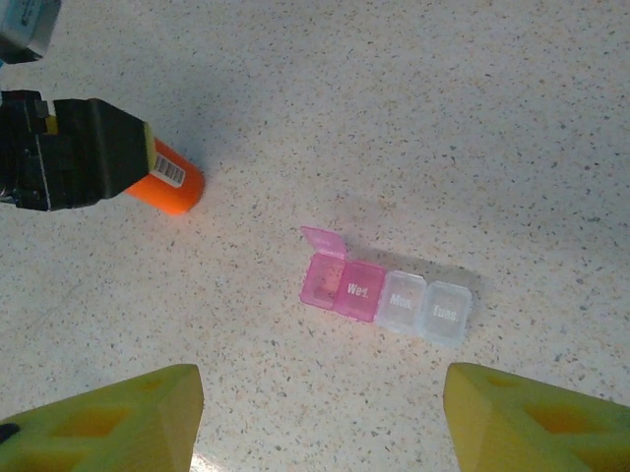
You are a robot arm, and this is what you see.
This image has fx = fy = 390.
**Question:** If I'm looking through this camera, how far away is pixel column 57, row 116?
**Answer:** Pixel column 57, row 116 sits about 21.8 cm away.

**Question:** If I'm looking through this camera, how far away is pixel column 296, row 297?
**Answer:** Pixel column 296, row 297 sits about 30.5 cm away.

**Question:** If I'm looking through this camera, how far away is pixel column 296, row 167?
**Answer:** Pixel column 296, row 167 sits about 33.9 cm away.

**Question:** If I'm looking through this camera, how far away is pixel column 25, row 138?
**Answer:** Pixel column 25, row 138 sits about 20.7 cm away.

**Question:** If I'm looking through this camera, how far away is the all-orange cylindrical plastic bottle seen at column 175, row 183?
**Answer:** The all-orange cylindrical plastic bottle seen at column 175, row 183 sits about 32.1 cm away.

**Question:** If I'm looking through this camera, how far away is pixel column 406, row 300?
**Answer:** Pixel column 406, row 300 sits about 25.7 cm away.

